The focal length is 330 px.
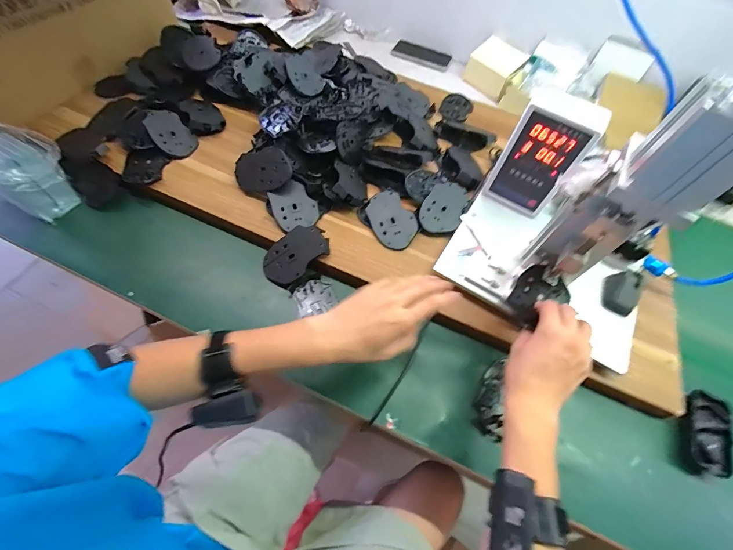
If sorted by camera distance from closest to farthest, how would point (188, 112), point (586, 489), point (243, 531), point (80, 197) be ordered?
point (586, 489)
point (243, 531)
point (80, 197)
point (188, 112)

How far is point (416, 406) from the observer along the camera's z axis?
1.512 ft

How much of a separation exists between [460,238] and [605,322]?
0.247m

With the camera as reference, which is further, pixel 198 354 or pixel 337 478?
pixel 337 478

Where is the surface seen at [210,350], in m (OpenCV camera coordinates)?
(-0.170, 0.082, 0.358)

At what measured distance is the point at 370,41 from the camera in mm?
971

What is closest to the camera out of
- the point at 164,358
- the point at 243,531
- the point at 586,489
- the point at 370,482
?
the point at 164,358

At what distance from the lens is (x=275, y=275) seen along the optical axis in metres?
0.536

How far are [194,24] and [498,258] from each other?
992 millimetres

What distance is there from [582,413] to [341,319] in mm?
375

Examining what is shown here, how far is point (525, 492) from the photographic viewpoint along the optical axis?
281 mm

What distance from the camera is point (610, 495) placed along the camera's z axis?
0.431 meters

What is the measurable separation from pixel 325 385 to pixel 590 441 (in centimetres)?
38.0

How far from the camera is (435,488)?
0.569 m

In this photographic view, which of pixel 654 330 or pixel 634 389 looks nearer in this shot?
pixel 634 389

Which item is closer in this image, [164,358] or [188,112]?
[164,358]

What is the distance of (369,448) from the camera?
42.41 inches

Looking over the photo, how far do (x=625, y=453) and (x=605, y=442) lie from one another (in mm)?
27

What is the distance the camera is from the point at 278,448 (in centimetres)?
53.1

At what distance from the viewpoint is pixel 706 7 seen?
0.668 m

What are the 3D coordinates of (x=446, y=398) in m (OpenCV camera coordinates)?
(0.114, 0.176, 0.471)

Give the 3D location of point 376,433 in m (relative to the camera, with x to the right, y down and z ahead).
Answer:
(0.032, 0.524, 1.092)

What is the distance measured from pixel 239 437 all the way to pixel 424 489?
13.13 inches
